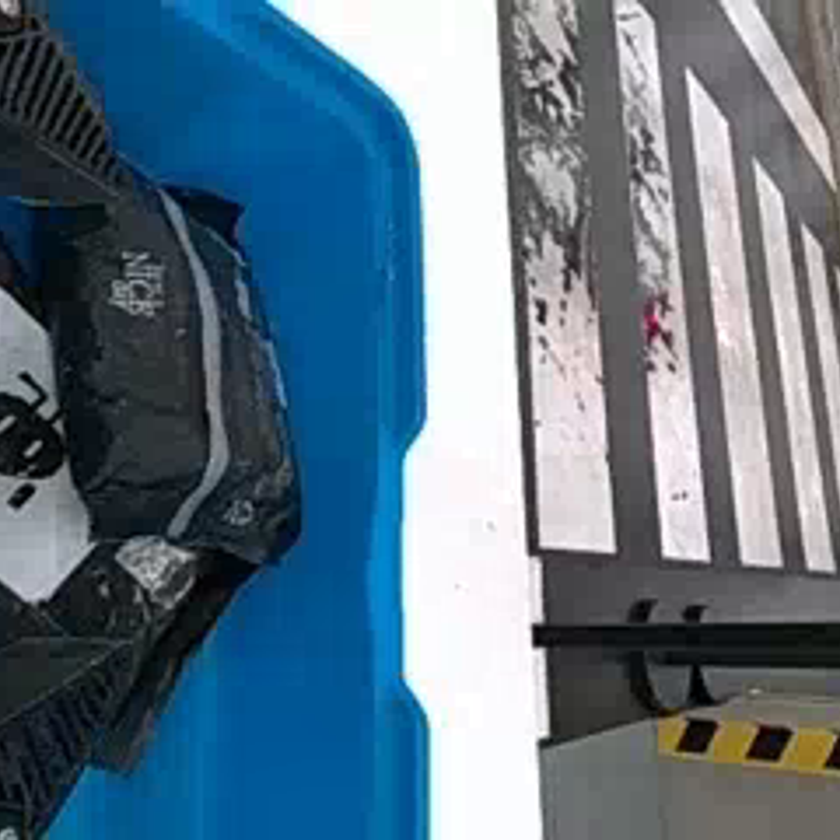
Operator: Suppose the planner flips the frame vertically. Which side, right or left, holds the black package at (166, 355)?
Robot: left
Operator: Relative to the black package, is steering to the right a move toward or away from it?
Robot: away from
